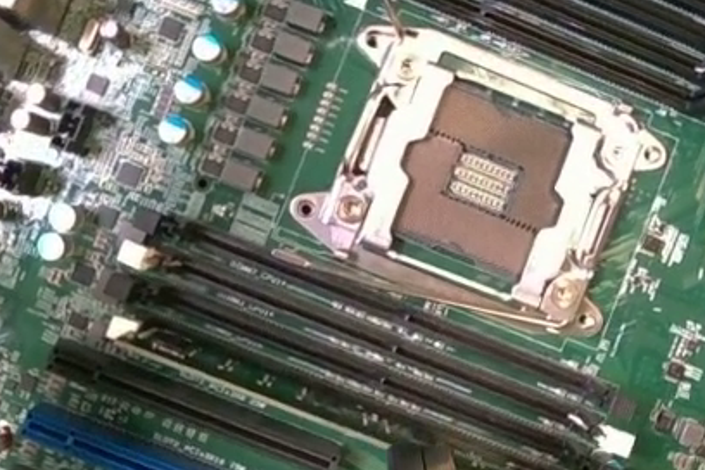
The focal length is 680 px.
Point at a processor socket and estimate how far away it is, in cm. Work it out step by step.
Pixel: (484, 161)
Edges: (353, 135), (608, 234)
Size in the image = √((608 − 353)² + (234 − 135)²) = 274 px
True size ≈ 8.4 cm
Distance = focal length × true size ÷ size in the image = 680 × 8.4 ÷ 274 = 20.8 cm
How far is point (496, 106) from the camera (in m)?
0.21
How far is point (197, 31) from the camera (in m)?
0.21
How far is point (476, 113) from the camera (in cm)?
21.0
